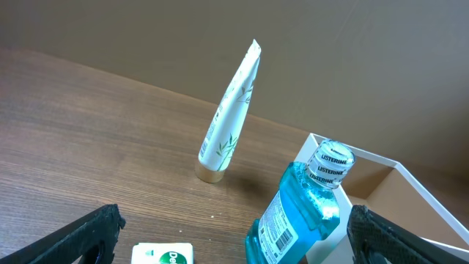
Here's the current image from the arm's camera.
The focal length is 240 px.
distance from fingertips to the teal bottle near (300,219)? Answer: About 0.132 m.
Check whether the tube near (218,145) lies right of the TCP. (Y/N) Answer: N.
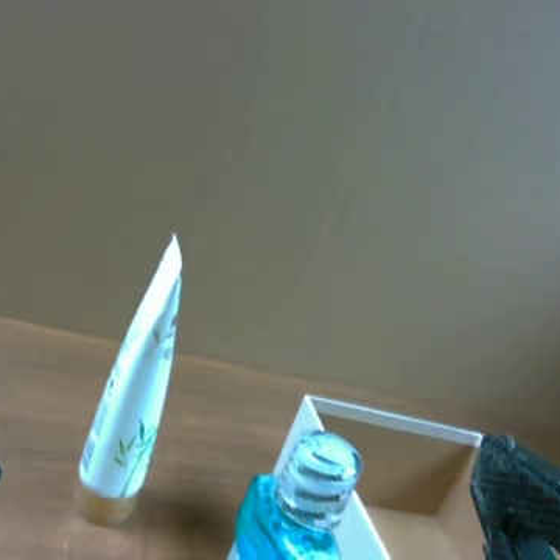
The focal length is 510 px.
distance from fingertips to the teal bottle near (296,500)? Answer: About 0.143 m.
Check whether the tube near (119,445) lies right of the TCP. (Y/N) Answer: N.
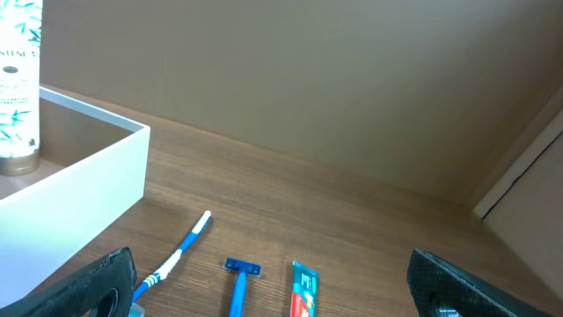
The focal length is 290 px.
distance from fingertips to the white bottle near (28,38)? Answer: About 0.366 m.
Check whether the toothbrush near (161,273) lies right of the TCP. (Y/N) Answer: N.
